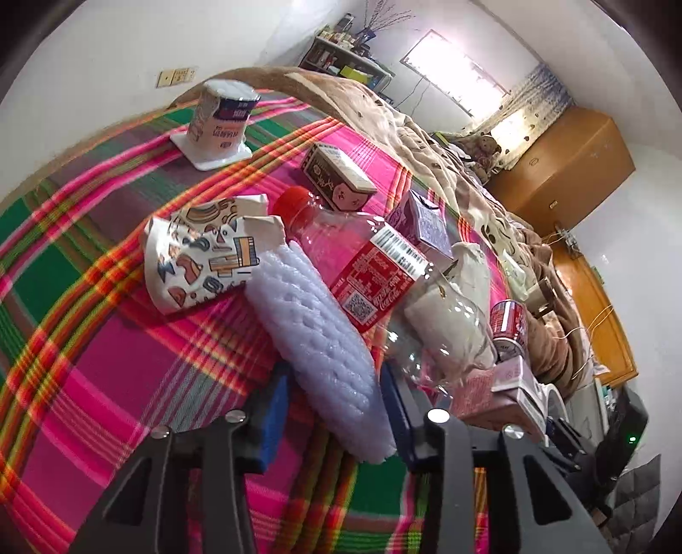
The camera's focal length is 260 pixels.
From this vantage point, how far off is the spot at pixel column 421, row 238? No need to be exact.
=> Approx. 17 cm.
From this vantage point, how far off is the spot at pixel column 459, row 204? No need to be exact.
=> Approx. 74 cm.
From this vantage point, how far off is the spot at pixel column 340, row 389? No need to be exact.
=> Approx. 11 cm.
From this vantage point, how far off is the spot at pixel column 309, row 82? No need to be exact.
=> Approx. 48 cm.
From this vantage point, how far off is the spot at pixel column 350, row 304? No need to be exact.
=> Approx. 13 cm.
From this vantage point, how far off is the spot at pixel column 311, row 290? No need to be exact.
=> Approx. 12 cm.
